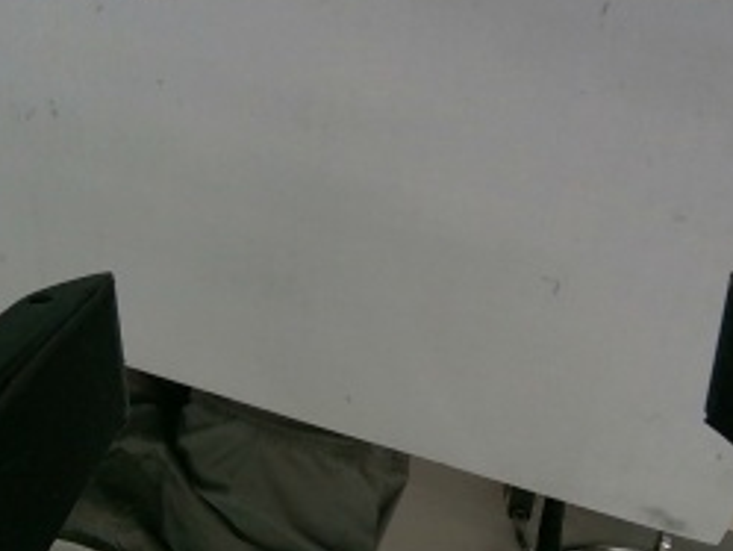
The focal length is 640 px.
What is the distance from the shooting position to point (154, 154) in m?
0.28

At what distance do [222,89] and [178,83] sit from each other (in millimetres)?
20

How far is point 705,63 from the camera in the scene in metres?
0.22

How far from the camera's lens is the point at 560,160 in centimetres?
24.5

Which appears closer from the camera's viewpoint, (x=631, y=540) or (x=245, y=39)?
(x=245, y=39)

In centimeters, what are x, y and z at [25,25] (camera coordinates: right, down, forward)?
(-15.1, -11.1, 27.7)

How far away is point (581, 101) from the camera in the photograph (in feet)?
0.78

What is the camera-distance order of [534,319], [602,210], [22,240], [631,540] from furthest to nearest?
[631,540], [22,240], [534,319], [602,210]

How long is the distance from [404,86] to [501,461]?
0.562ft

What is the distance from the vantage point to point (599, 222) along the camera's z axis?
25.0 centimetres

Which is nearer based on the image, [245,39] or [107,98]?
[245,39]

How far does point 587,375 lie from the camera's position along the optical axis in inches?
10.71

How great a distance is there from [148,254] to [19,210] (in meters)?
0.07

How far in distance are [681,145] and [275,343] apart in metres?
0.19

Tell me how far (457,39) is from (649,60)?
6.8cm

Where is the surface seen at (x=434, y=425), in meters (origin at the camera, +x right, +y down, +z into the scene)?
(0.031, 0.069, 0.297)

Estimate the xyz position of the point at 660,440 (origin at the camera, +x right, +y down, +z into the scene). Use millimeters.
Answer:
(125, 70, 274)

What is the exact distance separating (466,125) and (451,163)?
0.02m

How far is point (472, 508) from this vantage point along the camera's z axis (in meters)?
1.11

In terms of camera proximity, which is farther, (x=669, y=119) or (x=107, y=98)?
(x=107, y=98)

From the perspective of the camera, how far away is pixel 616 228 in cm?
24.9

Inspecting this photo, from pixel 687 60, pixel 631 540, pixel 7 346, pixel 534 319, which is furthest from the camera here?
pixel 631 540

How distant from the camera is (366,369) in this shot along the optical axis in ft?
0.97
